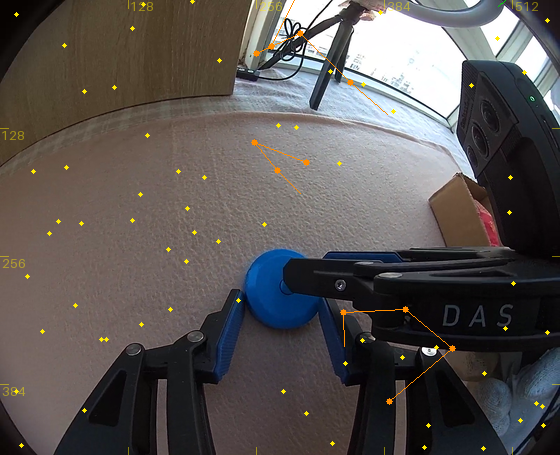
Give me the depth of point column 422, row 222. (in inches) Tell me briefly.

Maybe 8.7 in.

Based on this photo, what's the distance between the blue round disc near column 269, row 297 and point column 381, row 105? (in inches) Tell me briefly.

About 18.7 in.

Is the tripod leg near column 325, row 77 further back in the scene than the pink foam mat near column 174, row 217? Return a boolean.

true

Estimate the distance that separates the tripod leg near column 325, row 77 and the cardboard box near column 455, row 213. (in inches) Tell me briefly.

Around 9.8 in.

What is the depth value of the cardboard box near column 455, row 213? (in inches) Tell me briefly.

I'd estimate 8.0 in.

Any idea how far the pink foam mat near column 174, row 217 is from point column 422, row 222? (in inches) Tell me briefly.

10.3 in or so.

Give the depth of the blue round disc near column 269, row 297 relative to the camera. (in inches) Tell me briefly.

Its depth is about 4.7 in.

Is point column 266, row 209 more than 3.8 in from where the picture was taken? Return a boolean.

true

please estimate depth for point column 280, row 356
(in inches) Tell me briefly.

4.7 in from the camera.

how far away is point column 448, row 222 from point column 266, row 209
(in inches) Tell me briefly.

It's about 9.1 in.

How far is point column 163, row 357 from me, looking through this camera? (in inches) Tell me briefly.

Around 2.6 in.

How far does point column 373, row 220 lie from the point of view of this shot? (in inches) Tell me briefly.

I'd say 7.6 in.

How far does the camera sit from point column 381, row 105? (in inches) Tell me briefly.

It's roughly 14.8 in from the lens.

